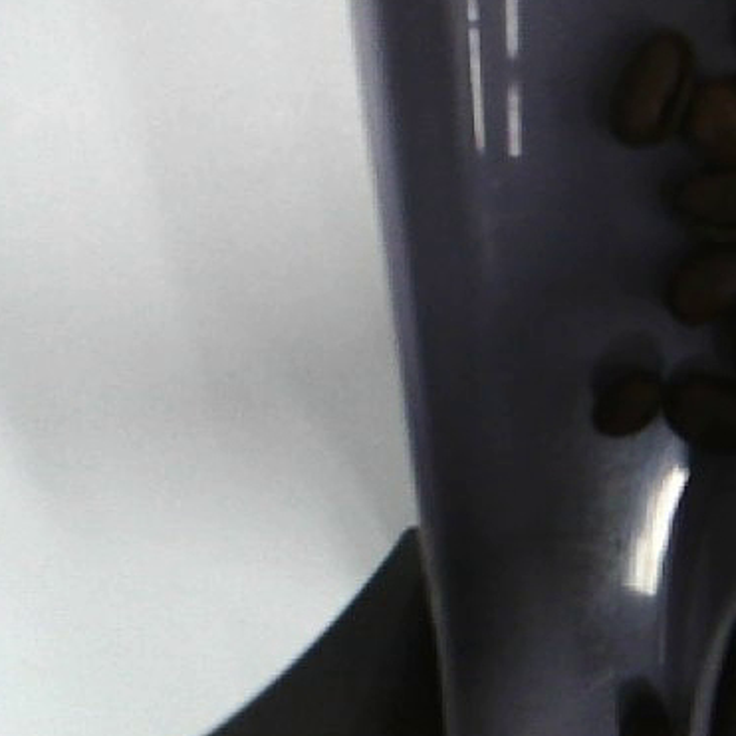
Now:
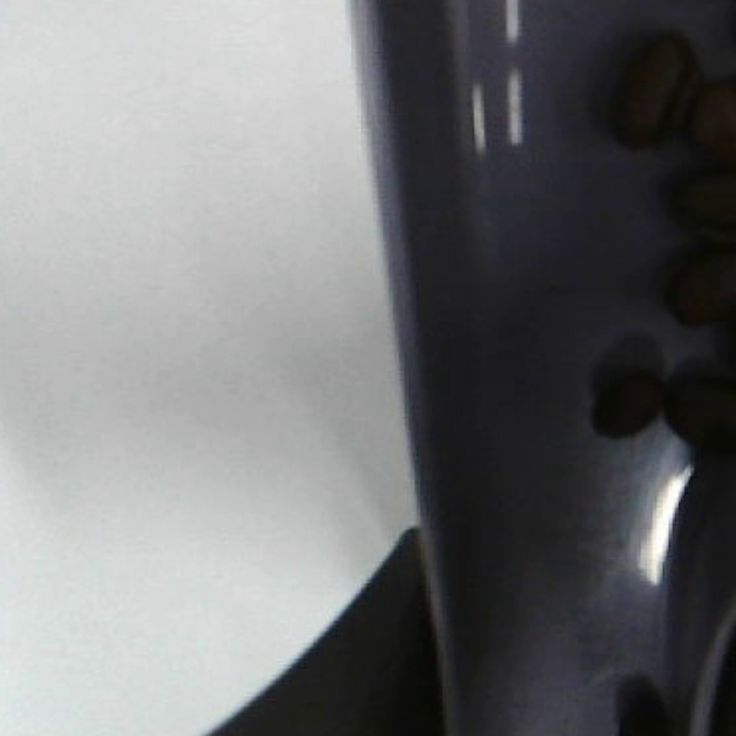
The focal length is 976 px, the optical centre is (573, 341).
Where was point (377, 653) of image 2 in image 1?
on the gripper
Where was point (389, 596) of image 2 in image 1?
on the gripper
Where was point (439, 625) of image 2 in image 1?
on the gripper
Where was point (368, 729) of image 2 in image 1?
on the gripper
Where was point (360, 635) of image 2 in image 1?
on the gripper
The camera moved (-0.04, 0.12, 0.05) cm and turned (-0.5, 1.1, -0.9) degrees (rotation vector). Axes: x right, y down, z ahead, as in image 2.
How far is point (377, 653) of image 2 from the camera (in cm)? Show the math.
Same point in image 1: it moves with the camera, so can't triangulate
Estimated depth ≈ 8.8 cm
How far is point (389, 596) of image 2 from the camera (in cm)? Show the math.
Same point in image 1: it moves with the camera, so can't triangulate
Estimated depth ≈ 9.8 cm
